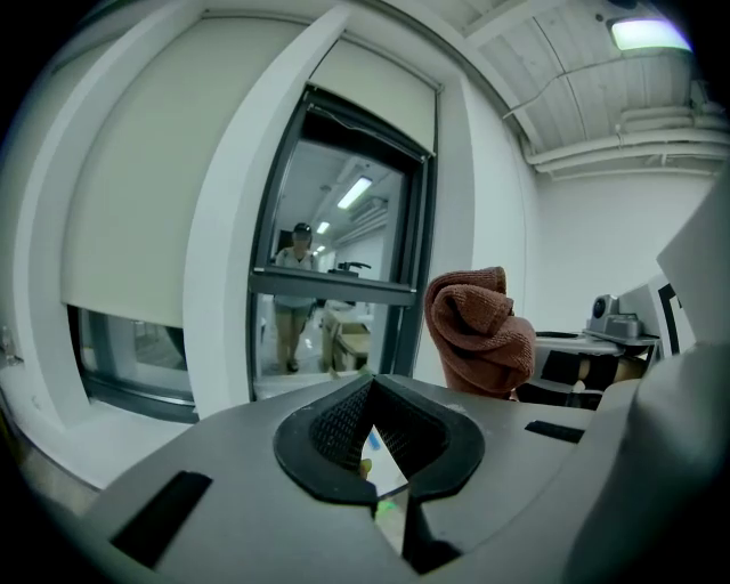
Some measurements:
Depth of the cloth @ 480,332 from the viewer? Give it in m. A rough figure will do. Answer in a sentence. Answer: From the lens, the cloth @ 480,332 is about 0.08 metres away.
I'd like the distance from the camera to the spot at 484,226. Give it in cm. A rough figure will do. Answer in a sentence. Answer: The z-distance from the camera to the spot at 484,226 is 67 centimetres.
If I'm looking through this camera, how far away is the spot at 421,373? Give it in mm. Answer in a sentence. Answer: Looking through the camera, the spot at 421,373 is about 807 millimetres away.
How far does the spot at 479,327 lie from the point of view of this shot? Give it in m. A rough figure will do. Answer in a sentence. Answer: Seen from the camera, the spot at 479,327 lies at a depth of 0.08 metres.
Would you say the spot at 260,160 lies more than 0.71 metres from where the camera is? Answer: Nope.
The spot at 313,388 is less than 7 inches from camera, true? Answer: Yep.
